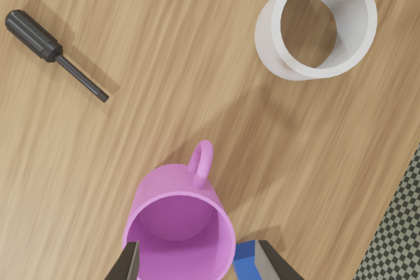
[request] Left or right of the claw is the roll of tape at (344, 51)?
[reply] right
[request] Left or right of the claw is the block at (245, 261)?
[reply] right
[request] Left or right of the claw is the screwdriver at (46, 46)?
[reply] left
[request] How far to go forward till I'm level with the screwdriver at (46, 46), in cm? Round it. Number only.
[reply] 14
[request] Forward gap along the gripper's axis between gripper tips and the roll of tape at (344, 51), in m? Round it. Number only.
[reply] 0.15
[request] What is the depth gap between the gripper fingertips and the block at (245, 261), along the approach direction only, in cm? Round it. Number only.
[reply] 14
